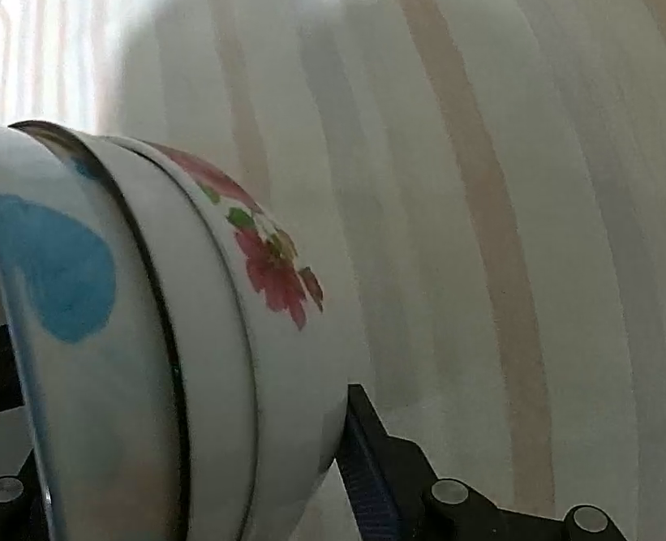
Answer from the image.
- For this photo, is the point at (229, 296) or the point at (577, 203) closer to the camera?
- The point at (229, 296).
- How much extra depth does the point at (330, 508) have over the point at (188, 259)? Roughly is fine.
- 0.10 m.
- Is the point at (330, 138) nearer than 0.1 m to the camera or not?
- No.
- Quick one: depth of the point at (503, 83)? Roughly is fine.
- 0.15 m.
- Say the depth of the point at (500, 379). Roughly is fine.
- 0.15 m.
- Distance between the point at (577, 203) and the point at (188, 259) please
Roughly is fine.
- 0.12 m.
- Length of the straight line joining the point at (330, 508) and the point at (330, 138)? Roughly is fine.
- 0.14 m.
